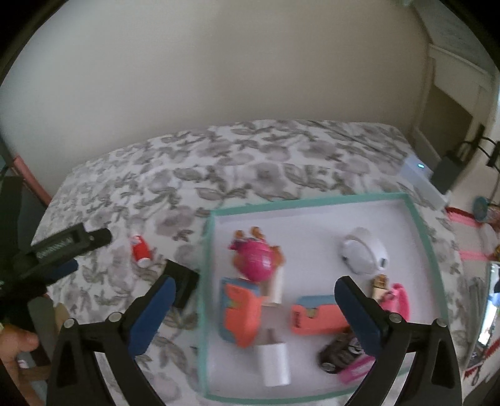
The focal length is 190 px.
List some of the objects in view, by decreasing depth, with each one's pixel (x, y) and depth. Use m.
1. red and white bottle: [141, 252]; 0.249 m
2. white tray with teal rim: [310, 233]; 0.242 m
3. black plastic object: [186, 279]; 0.209 m
4. orange and blue box: [315, 314]; 0.170 m
5. pink round toy: [257, 261]; 0.168 m
6. orange and blue box: [241, 300]; 0.160 m

